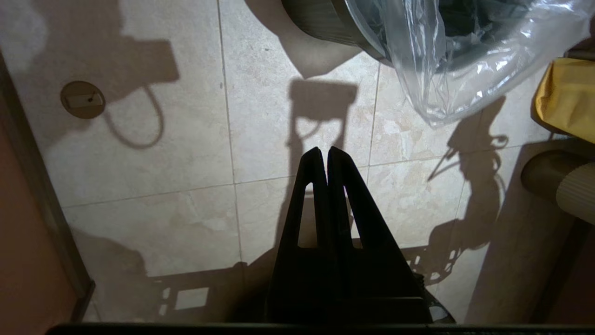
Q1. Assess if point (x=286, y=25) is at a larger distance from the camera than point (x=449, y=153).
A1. nope

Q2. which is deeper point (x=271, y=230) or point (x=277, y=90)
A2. point (x=271, y=230)

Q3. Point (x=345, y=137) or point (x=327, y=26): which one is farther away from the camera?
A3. point (x=345, y=137)

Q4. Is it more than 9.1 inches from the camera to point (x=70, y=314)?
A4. yep

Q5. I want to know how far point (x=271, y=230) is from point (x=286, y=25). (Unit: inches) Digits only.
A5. 16.5

